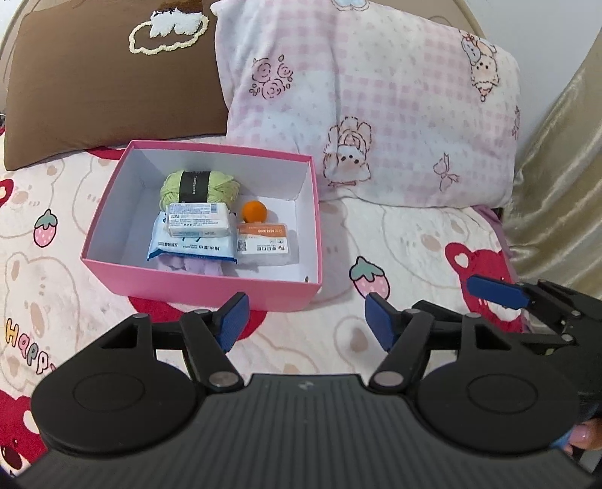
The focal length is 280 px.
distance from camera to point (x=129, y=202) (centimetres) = 38
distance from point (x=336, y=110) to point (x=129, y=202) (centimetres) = 36
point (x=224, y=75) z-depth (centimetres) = 41
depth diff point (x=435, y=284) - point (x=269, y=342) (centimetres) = 11
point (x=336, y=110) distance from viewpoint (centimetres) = 43
